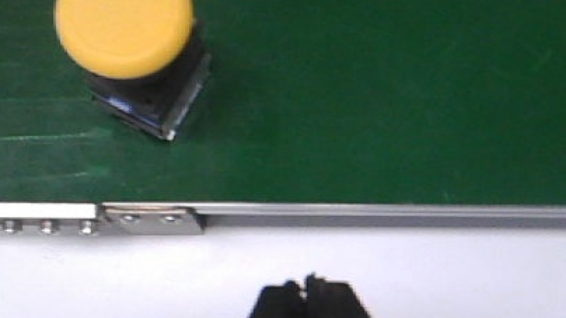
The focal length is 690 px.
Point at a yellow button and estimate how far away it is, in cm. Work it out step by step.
Position in the image: (123, 13)
Endpoints: (55, 14), (192, 14)
Size in pixels = 192 - 55 = 137 px
Real size ≈ 4.2 cm
Depth = focal length * real size / size in pixels = 690 * 4.2 / 137 = 21.2 cm
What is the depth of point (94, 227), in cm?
26.7
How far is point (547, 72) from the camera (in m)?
0.279
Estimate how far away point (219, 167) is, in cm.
26.4
